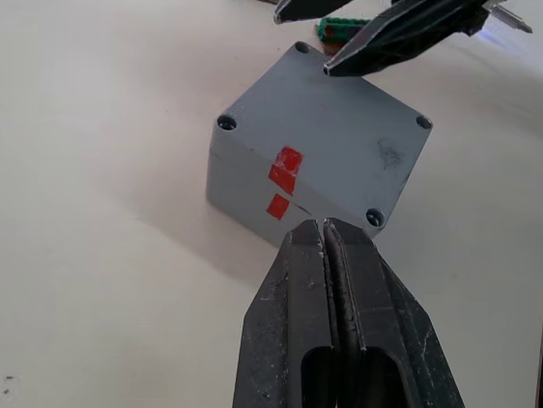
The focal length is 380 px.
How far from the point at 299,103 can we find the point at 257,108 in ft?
0.062

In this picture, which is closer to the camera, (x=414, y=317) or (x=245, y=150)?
(x=414, y=317)

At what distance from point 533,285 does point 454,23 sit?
0.153 m

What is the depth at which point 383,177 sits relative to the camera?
0.154m

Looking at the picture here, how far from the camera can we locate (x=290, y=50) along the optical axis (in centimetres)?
17.6

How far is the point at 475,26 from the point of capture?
170 millimetres

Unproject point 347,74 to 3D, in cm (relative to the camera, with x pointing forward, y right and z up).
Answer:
(17.1, 3.4, 5.8)

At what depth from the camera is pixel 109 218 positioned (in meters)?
0.178

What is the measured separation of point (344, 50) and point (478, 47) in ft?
0.742

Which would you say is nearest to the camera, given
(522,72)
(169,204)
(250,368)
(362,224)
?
(250,368)

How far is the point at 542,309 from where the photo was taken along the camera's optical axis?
0.205m

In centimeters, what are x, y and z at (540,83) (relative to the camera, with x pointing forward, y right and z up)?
(31.6, 23.3, 10.4)

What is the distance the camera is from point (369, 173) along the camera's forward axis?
0.505 feet

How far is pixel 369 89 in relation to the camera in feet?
0.574

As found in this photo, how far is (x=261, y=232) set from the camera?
0.608 feet

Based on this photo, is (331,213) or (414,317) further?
(331,213)

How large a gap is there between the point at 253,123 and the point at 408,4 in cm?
8.4

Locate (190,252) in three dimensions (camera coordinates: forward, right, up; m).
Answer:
(0.178, -0.037, -0.022)

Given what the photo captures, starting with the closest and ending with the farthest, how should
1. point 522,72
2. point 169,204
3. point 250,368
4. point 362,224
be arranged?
1. point 250,368
2. point 362,224
3. point 169,204
4. point 522,72

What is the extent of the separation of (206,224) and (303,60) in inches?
3.54

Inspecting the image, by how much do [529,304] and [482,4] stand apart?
158 millimetres

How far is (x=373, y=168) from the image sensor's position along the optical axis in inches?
6.12

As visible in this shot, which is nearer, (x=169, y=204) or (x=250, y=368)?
(x=250, y=368)
